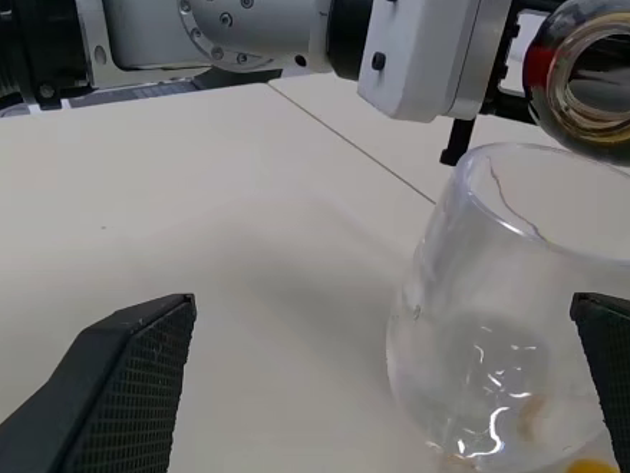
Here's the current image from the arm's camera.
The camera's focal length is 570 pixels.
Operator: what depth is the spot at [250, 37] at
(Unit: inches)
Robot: About 9.4 in
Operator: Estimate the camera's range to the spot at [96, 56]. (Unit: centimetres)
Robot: About 24.0 cm
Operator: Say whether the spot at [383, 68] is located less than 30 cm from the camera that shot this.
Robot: Yes
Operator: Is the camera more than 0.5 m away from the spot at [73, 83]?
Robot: No
